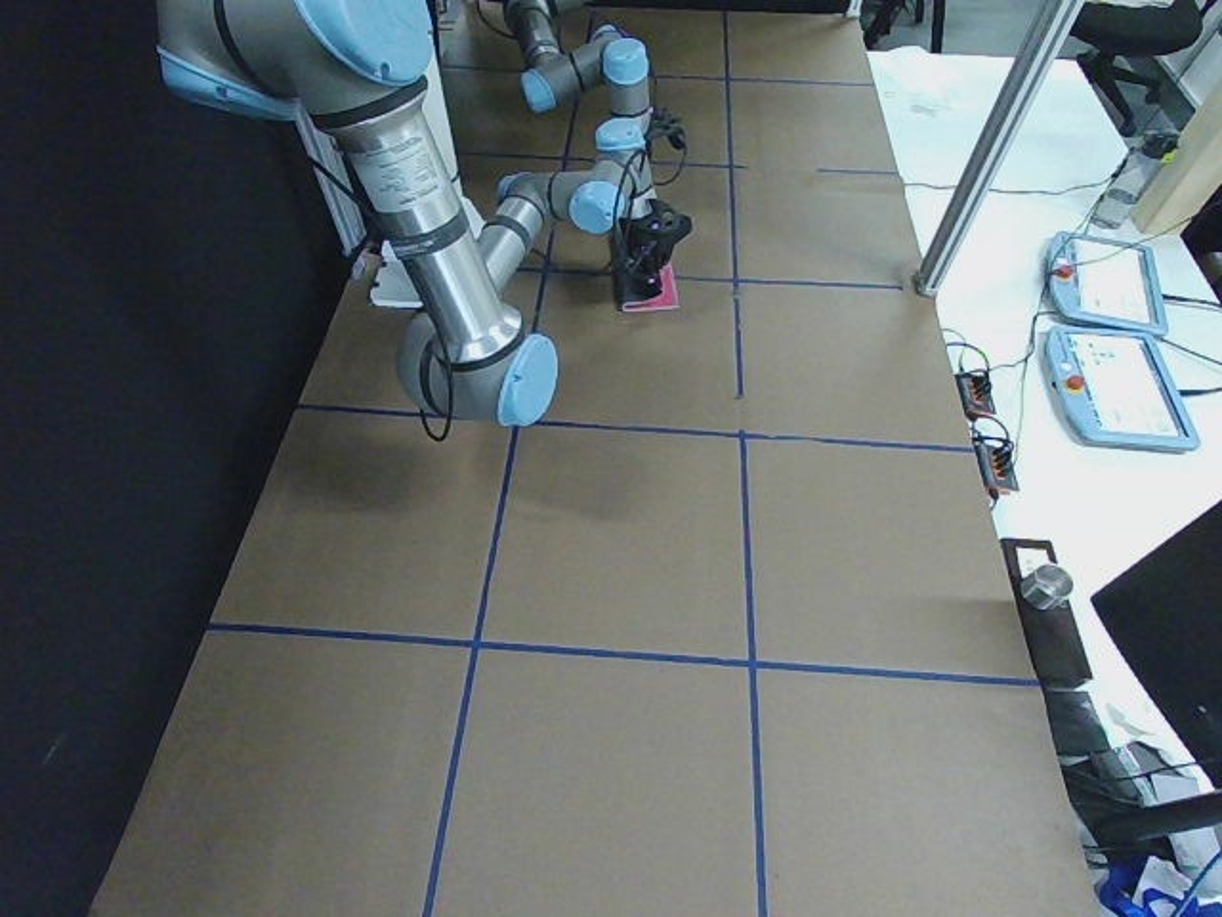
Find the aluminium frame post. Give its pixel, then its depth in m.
(1047, 31), 1.018 m
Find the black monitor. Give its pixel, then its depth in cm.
(1165, 612), 88.1 cm
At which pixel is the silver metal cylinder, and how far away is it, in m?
(1047, 585), 1.083 m
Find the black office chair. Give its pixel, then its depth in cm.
(1137, 31), 297.0 cm
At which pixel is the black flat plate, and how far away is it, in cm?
(1054, 639), 106.4 cm
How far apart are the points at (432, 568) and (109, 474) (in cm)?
44.2
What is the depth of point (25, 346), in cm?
76.2
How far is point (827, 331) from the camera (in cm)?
138.9
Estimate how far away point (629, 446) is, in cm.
122.4
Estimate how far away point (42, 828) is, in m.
0.874
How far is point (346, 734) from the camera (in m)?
0.952
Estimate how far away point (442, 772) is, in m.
0.924
